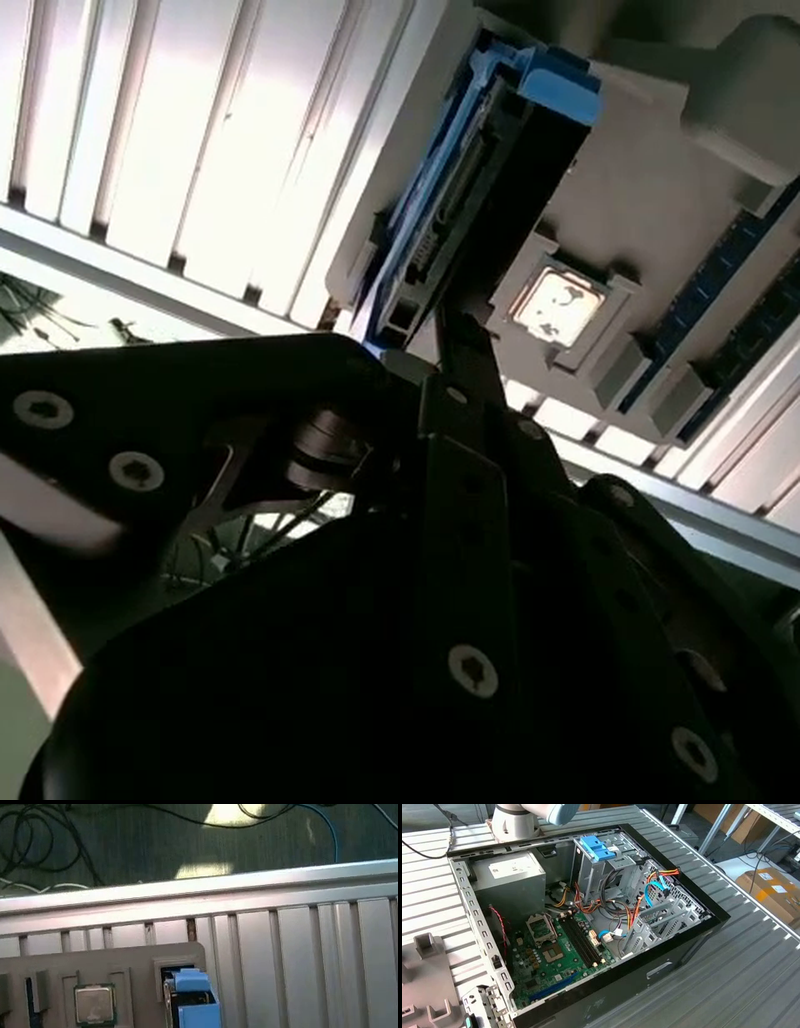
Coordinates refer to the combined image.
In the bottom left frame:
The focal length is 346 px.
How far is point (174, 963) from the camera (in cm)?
29.2
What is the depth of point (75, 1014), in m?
0.31
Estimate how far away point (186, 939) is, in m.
0.33
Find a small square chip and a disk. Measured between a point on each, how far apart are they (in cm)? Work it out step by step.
Small square chip: pixel (94, 1004), depth ≈ 30.5 cm
Disk: pixel (199, 1025), depth ≈ 16.9 cm
Difference across the image ≈ 8.4 cm
Depth difference = 30.5 − 16.9 = 13.6 cm
Straight-line distance = √(difference across the image² + depth difference²) = √(8.4² + 13.6²) = 16.0 cm
